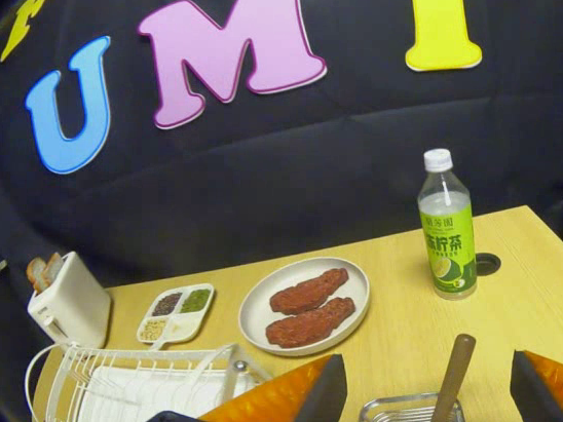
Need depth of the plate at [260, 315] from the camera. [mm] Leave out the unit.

482

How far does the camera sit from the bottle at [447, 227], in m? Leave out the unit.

0.319

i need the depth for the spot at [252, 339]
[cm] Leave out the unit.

42.7

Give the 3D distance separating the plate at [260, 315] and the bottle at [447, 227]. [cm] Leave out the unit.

30.8

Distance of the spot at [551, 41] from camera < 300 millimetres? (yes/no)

no

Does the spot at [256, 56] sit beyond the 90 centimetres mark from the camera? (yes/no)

no

